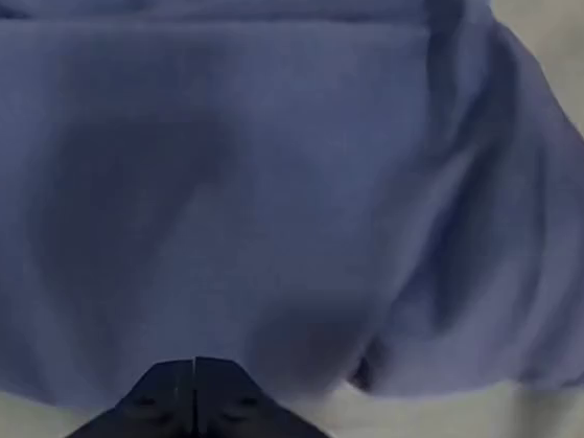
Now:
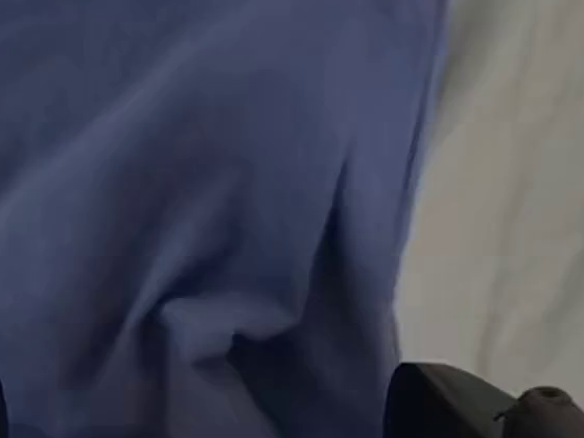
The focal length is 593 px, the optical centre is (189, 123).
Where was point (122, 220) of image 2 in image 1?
hidden
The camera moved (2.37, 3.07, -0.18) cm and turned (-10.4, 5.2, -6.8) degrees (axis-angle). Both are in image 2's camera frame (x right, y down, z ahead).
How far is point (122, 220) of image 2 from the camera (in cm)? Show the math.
In image 1: hidden, so can't triangulate
Estimated depth ~ 18.0 cm
